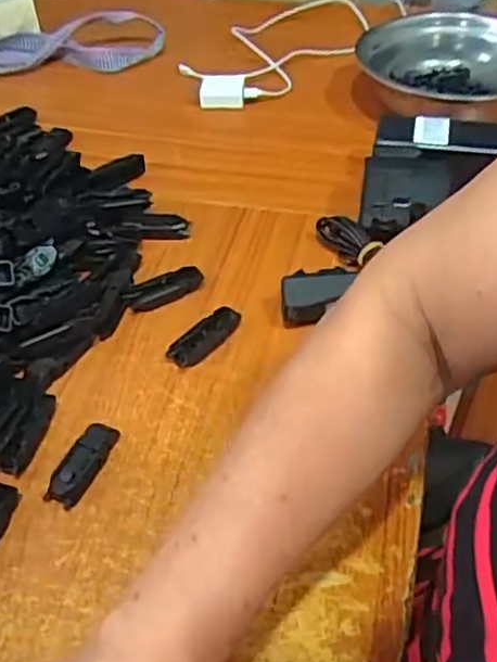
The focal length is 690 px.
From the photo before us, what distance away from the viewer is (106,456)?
0.454 meters

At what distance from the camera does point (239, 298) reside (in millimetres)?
568

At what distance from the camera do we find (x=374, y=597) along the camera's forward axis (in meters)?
0.386

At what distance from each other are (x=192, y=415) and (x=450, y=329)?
0.226m

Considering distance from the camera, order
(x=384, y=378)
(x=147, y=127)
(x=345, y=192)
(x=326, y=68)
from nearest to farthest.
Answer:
(x=384, y=378), (x=345, y=192), (x=147, y=127), (x=326, y=68)

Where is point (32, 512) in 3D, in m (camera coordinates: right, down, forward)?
(-0.141, 0.118, 0.431)

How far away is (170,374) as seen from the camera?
1.685 ft

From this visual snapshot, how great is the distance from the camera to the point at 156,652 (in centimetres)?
28.0

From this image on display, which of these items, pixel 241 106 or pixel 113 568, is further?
pixel 241 106

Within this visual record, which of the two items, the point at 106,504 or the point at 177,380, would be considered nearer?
the point at 106,504

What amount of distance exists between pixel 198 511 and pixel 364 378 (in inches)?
3.92

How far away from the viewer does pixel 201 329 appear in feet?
1.740

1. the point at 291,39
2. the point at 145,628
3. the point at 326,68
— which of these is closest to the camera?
the point at 145,628

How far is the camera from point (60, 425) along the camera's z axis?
1.571 feet

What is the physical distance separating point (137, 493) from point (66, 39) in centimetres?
67.3

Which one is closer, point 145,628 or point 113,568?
point 145,628

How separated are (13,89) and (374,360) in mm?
687

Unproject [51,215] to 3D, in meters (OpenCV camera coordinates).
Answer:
(-0.169, -0.098, 0.595)

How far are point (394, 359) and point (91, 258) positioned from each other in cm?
34.8

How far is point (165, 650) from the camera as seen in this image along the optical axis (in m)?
0.280

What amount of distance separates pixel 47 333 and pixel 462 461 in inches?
17.71

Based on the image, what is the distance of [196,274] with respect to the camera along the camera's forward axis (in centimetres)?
57.4

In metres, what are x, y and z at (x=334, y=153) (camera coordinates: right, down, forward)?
(0.086, -0.176, 0.717)
